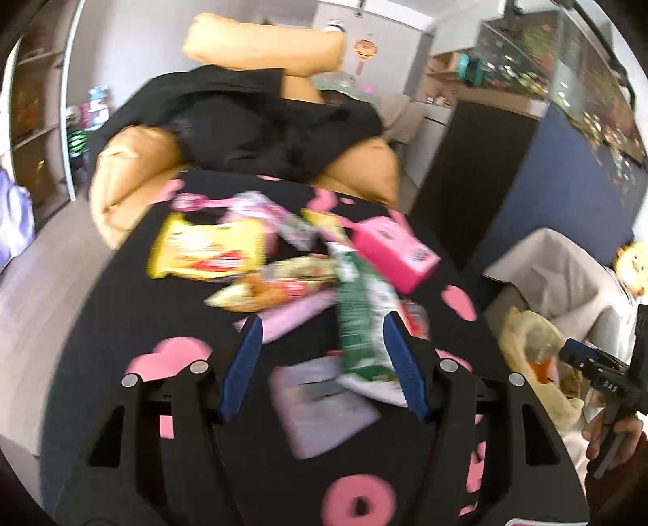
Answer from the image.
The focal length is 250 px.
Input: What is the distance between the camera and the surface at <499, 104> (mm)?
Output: 431mm
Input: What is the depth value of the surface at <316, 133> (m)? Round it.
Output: 0.57m
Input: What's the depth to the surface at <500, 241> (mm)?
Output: 490mm
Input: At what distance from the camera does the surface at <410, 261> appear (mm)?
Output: 304mm
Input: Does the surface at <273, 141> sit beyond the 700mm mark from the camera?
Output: no
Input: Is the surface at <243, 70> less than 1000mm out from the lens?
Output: yes
